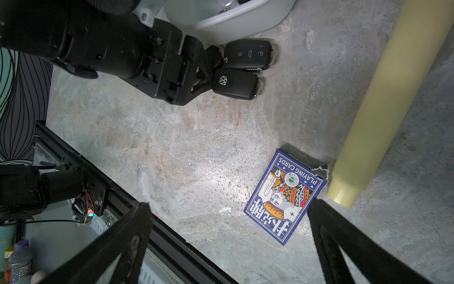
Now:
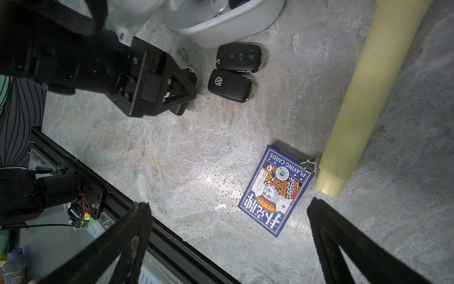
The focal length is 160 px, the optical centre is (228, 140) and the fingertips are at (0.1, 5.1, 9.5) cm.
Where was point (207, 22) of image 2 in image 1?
[214, 17]
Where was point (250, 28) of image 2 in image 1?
[261, 24]
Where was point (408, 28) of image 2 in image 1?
[441, 25]
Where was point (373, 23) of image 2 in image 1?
[398, 19]
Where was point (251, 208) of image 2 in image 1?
[257, 214]
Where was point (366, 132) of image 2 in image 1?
[387, 138]
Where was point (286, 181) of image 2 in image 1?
[295, 188]
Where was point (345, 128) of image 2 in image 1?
[362, 133]
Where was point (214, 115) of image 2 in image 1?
[220, 115]
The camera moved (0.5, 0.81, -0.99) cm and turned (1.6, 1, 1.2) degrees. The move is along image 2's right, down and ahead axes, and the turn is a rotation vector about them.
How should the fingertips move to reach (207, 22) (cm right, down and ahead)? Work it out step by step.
Match in image 1: (214, 17)
Lens distortion: small
Corrected for the turn = (214, 17) rotated by (-1.6, -1, -1.2) degrees = (209, 24)
Shift in x = 209 - 207 = 2 px, too small to triangulate
Depth by eye ≈ 17.9 cm
Right of the camera ≈ -2.4 cm
Down from the camera ≈ -12.4 cm
From the fingertips = (right, down, depth) - fingertips = (-2.4, -12.4, 17.9) - (0.1, 5.1, 9.5) = (-2.5, -17.5, 8.4) cm
If I closed now, would that point be between the fingertips? no
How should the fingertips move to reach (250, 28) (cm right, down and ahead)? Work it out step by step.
Match in image 1: (261, 24)
Lens distortion: small
Corrected for the turn = (261, 24) rotated by (-1.6, -1, -1.2) degrees = (255, 30)
Shift in x = 255 - 250 = 5 px, too small to triangulate
Depth by eye ≈ 20.8 cm
Right of the camera ≈ 2.9 cm
Down from the camera ≈ -13.6 cm
From the fingertips = (right, down, depth) - fingertips = (2.9, -13.6, 20.8) - (0.1, 5.1, 9.5) = (2.8, -18.7, 11.3) cm
If I closed now, would that point be between the fingertips? no
